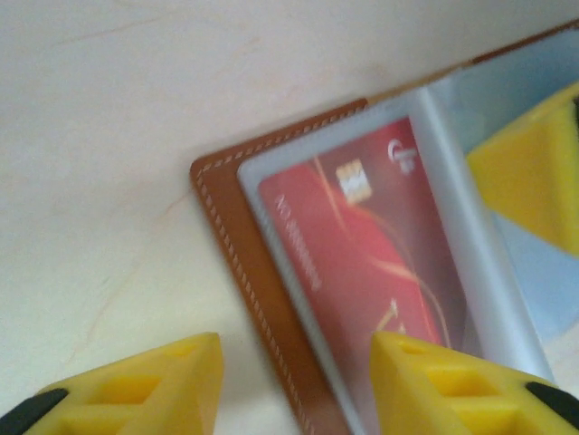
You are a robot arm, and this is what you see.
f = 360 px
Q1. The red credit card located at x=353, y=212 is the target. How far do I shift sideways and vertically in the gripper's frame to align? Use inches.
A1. To line the gripper up with the red credit card located at x=353, y=212 in its own frame, it should move 0.6 in to the right and 1.1 in up.

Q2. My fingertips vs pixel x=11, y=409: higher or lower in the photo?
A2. In the photo, the fingertips appear higher than pixel x=11, y=409.

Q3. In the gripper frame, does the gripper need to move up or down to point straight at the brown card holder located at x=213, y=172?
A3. To aim directly at the brown card holder located at x=213, y=172, the end effector must shift, in its own frame, up.

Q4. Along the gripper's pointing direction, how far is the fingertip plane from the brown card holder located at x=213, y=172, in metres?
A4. 0.024 m ahead.

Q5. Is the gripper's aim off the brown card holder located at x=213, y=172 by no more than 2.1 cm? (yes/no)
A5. No

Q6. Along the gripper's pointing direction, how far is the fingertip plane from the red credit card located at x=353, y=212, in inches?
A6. Around 0.9 in forward.

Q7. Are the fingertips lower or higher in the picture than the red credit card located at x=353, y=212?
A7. In the picture, the fingertips appear lower than the red credit card located at x=353, y=212.

